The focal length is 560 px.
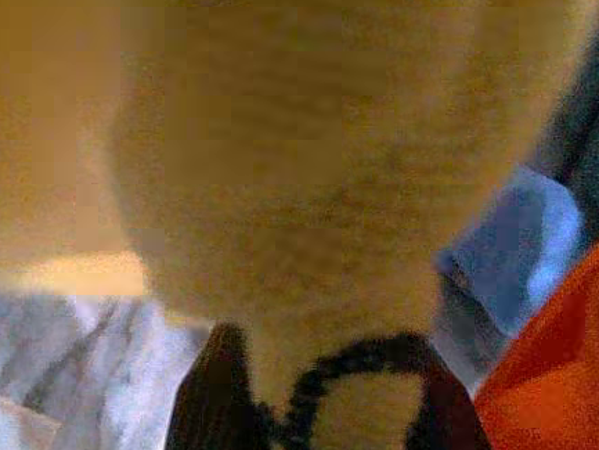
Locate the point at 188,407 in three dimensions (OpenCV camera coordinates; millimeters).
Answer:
(-13, 22, 65)

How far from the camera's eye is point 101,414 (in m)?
0.700

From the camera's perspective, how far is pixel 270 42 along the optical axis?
0.056 metres

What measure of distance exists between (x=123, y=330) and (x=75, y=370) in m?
0.081

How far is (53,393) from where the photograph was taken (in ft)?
2.305

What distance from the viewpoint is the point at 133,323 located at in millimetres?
754

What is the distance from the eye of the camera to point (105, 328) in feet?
2.449

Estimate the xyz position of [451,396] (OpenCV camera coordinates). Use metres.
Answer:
(0.019, 0.022, 0.073)

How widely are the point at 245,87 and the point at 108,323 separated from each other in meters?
0.754

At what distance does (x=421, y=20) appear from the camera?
0.055m

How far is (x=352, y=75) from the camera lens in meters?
0.056

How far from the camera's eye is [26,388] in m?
0.701

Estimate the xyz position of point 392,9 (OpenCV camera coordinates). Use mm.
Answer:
(9, -21, 55)

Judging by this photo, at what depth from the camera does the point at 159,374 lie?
73.0 cm
